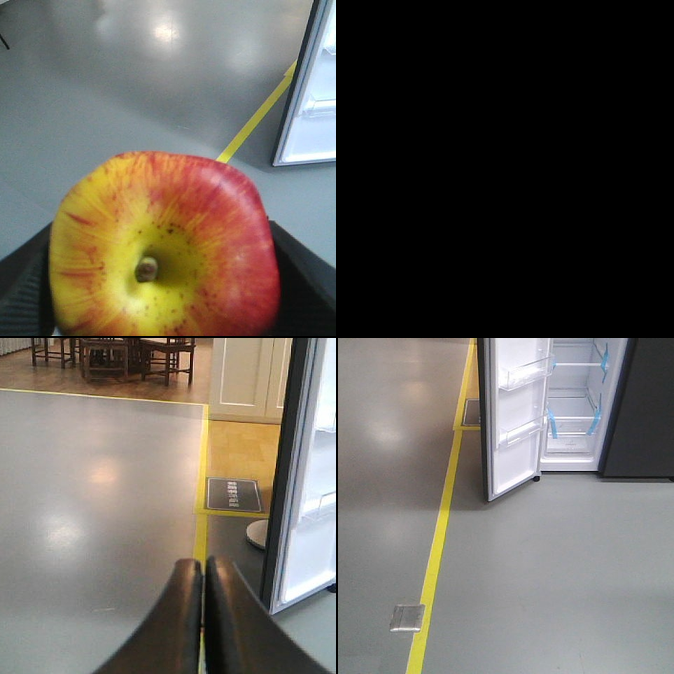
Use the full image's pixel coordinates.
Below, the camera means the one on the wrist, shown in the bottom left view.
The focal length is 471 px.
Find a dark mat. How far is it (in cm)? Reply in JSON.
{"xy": [233, 496], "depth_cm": 248.2}
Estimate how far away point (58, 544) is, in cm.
193.1
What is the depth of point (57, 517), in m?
2.143
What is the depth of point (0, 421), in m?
3.545
